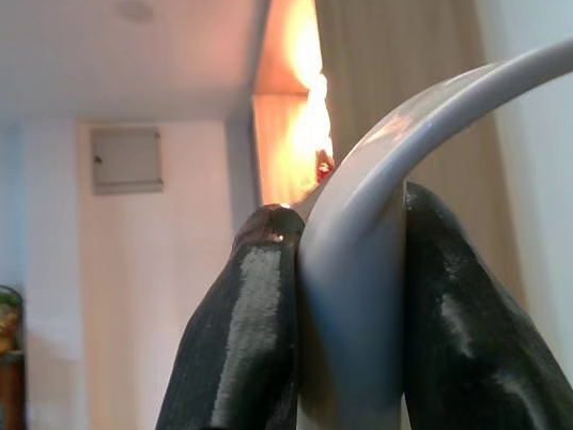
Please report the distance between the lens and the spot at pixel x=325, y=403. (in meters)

About 0.075 meters

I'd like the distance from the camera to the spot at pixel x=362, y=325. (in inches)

About 2.7 inches

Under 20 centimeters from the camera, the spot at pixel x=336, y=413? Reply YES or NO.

YES

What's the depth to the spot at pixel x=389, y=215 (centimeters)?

About 6.5 centimeters

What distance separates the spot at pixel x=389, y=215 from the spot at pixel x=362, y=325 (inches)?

About 0.7 inches

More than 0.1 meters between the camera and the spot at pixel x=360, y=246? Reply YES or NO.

NO

